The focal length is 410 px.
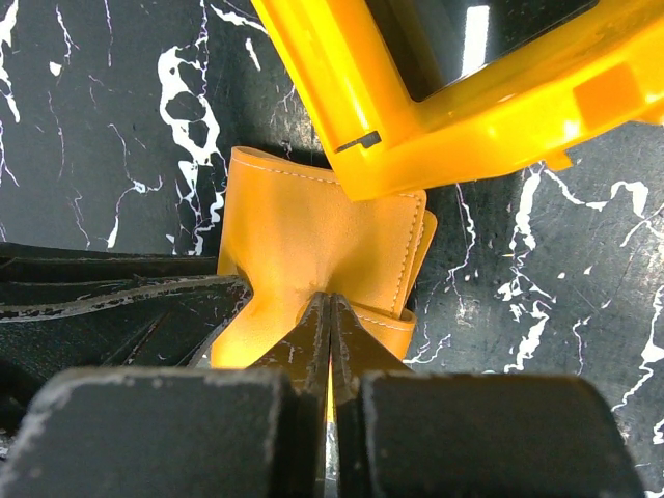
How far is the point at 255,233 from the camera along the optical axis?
0.509ft

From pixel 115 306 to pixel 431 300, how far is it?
0.361 ft

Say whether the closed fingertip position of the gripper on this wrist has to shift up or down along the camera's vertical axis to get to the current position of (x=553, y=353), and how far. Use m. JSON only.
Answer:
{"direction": "down", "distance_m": 0.018}

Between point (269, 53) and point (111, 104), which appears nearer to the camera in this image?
point (269, 53)

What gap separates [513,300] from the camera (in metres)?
0.15

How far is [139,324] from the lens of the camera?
13.1cm

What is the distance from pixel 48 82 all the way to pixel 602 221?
22.2 cm

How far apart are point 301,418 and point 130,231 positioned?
172 mm

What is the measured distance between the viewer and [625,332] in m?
0.14

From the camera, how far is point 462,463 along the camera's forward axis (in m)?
0.03

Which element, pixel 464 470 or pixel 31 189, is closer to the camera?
pixel 464 470

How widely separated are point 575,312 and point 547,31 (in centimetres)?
9.4

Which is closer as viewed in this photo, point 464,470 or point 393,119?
point 464,470

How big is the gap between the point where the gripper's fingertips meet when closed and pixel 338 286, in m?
0.008

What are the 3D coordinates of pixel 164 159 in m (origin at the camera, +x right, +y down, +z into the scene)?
(-0.072, -0.039, 0.169)

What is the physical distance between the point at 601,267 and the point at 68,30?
0.717 feet

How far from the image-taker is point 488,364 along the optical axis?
16.2 centimetres

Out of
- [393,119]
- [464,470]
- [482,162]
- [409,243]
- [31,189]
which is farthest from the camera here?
[31,189]

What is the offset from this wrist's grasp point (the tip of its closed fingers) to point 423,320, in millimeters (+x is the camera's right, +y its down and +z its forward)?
(37, 7, 13)

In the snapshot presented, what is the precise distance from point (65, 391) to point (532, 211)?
0.14 m

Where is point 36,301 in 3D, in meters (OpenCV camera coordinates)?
(-0.079, 0.013, 0.106)

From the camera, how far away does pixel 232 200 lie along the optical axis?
15.5 cm

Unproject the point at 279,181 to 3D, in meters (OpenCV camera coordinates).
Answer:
(-0.020, -0.026, 0.146)

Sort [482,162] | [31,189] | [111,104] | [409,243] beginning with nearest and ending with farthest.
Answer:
[482,162], [409,243], [111,104], [31,189]

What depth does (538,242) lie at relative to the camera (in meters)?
0.14

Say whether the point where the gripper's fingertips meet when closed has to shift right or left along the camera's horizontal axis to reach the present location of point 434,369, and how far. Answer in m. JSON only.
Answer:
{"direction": "right", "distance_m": 0.043}

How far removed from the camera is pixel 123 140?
171mm
